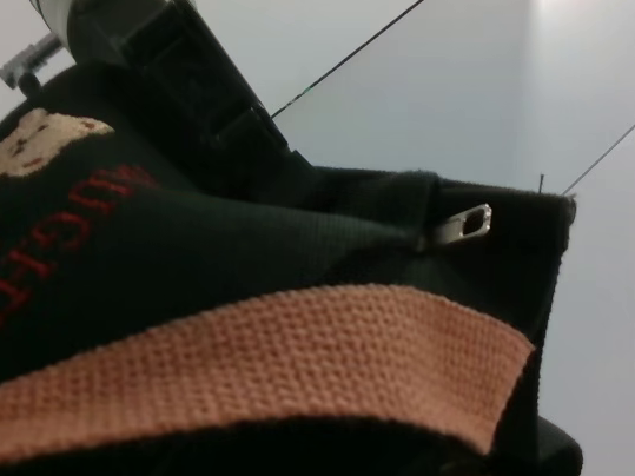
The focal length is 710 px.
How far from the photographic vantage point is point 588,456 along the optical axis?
1.789ft

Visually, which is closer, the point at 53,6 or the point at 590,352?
the point at 53,6

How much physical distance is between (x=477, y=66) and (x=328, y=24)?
0.207m

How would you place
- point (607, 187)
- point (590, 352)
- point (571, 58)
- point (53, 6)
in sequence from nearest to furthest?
point (53, 6)
point (590, 352)
point (607, 187)
point (571, 58)

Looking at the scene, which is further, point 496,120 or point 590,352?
point 496,120

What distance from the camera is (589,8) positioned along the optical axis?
92.7 centimetres

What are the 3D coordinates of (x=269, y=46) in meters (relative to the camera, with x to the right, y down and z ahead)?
(-0.062, -0.245, 0.918)

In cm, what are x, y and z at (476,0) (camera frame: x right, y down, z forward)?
(22.0, -33.0, 100.7)

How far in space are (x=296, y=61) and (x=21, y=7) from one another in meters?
0.346

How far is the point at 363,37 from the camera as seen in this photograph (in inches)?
39.52

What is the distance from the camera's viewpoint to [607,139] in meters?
0.765

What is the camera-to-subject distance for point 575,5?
94.0cm

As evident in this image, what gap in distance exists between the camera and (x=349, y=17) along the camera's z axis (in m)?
0.978

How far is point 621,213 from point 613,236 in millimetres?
29

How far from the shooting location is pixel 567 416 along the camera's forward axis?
0.571 metres

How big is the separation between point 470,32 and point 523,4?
8.3 cm

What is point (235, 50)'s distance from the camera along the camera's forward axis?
0.891 meters

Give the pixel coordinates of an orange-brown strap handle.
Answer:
(272, 352)
